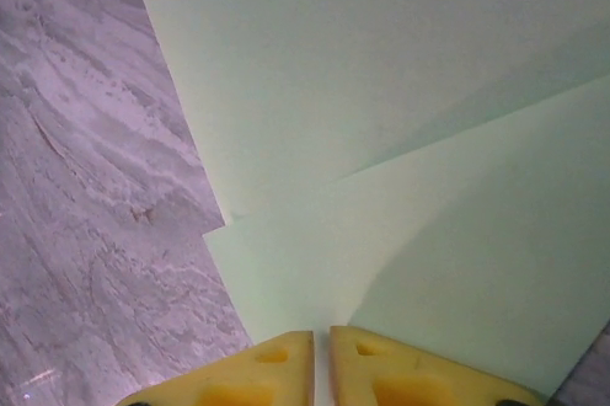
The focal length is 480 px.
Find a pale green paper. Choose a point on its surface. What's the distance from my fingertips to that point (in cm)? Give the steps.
Where the fingertips would meet: pixel (325, 351), depth ~ 9.3 cm
Pale green paper: pixel (488, 247), depth ~ 7.1 cm
Forward = object depth - fingertip depth = 7.1 - 9.3 = -2.2 cm
Right of the fingertips ~ 2.4 cm
Down from the fingertips ~ -2.4 cm
Straight-line distance = sqrt(forward**2 + right**2 + down**2) = sqrt((-2.2)**2 + 2.4**2 + (-2.4)**2) = 4.0 cm
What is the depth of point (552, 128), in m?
0.062
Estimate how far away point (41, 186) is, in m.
0.178
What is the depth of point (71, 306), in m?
0.182
